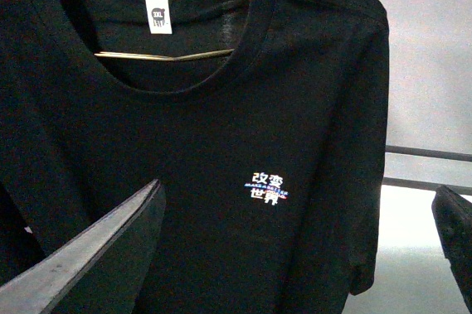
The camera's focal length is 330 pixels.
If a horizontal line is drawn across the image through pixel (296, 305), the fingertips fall above it.
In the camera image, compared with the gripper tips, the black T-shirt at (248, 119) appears higher.
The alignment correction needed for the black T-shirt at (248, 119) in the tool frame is 24mm left and 72mm down.
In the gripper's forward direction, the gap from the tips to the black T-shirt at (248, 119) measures 191mm.
